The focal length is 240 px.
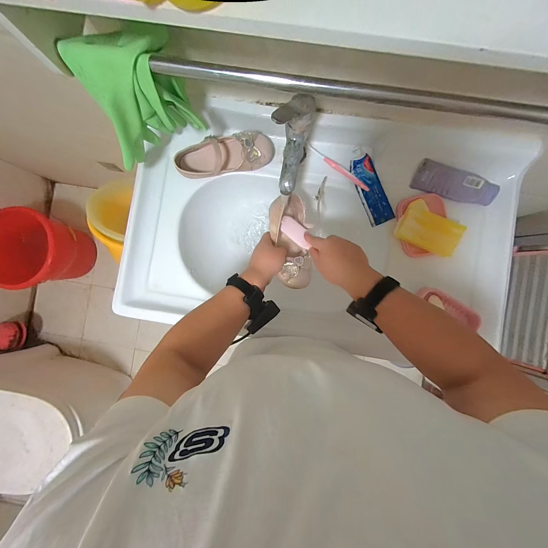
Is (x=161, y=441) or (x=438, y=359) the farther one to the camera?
(x=438, y=359)

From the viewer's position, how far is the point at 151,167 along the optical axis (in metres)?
0.520

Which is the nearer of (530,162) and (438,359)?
(438,359)

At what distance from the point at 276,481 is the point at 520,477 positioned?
16.1 cm

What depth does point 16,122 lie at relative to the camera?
1.068 m

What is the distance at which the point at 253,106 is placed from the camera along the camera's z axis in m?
0.473

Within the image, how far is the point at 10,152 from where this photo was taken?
1.086m

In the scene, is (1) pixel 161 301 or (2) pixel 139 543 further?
(1) pixel 161 301

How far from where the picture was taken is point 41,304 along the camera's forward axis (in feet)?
4.169

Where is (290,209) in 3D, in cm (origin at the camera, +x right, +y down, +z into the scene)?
(3.6, -14.6, 54.2)

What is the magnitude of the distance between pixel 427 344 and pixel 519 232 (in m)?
0.778

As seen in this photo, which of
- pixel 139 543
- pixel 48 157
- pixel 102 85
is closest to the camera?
pixel 139 543

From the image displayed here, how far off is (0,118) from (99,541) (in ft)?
5.220

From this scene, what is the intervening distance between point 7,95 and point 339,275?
5.079ft

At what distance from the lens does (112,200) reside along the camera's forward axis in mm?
850

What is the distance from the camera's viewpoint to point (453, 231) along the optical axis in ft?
1.563

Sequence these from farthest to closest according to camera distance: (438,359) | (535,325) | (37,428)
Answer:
(37,428) > (535,325) > (438,359)

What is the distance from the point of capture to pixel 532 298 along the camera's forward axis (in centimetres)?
68.7

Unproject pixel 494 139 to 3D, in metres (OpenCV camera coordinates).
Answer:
(0.420, -0.256, 0.457)

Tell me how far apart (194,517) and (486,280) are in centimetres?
61.8

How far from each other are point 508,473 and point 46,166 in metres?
1.832

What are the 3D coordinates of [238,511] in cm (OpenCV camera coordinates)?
(-2.1, 14.2, 14.4)

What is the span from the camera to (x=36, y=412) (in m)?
0.856
